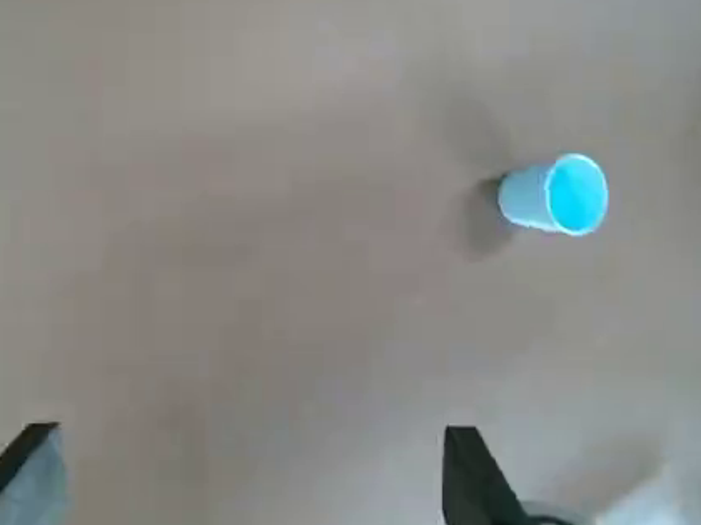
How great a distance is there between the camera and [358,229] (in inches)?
24.76

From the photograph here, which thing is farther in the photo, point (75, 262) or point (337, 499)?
point (337, 499)

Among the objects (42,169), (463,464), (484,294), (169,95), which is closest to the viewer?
(463,464)

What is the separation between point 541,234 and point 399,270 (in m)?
0.189

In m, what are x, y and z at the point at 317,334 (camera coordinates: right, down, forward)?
(-0.032, 0.067, 0.618)

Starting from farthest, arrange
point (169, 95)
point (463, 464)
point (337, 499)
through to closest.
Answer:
point (337, 499), point (169, 95), point (463, 464)

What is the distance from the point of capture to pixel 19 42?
47.0 centimetres

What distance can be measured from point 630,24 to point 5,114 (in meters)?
0.693

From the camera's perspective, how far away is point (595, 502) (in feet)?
2.680

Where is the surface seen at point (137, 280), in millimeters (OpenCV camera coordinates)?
(-179, 16, 532)

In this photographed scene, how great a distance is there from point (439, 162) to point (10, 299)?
0.420 m

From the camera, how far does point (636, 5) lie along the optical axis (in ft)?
2.574

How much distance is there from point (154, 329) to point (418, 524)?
1.155 ft

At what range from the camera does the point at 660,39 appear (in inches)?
31.80

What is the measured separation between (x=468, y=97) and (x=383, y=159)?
12.2 centimetres

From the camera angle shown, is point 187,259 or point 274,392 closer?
point 187,259

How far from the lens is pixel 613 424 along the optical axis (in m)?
0.821

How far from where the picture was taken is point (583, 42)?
748 mm

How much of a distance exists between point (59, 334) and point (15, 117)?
6.89 inches

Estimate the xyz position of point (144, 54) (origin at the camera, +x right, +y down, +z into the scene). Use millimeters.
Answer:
(-171, -173, 516)

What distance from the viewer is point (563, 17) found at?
731 millimetres

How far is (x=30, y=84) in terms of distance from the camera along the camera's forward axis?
1.566 ft

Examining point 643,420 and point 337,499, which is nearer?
point 337,499
